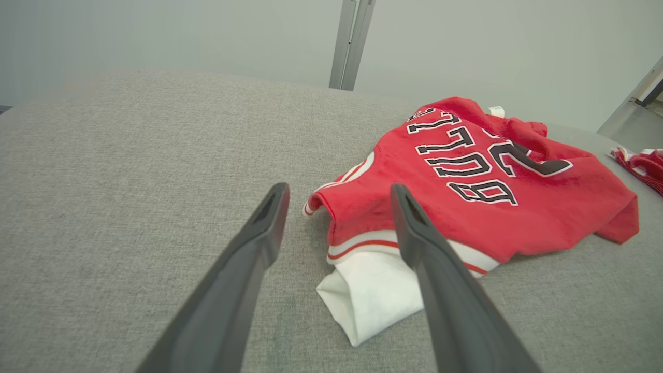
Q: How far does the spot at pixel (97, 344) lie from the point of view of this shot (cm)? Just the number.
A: 12.1
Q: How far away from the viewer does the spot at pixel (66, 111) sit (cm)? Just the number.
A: 25.3
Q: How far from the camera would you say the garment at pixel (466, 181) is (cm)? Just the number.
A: 23.9
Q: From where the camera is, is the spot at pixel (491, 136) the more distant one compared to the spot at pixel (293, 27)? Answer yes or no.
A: no
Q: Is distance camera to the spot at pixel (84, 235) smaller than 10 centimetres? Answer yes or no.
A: no
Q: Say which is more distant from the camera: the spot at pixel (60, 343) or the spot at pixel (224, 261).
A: spot at pixel (60, 343)
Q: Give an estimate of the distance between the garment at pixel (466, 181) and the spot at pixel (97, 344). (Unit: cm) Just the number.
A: 28.5
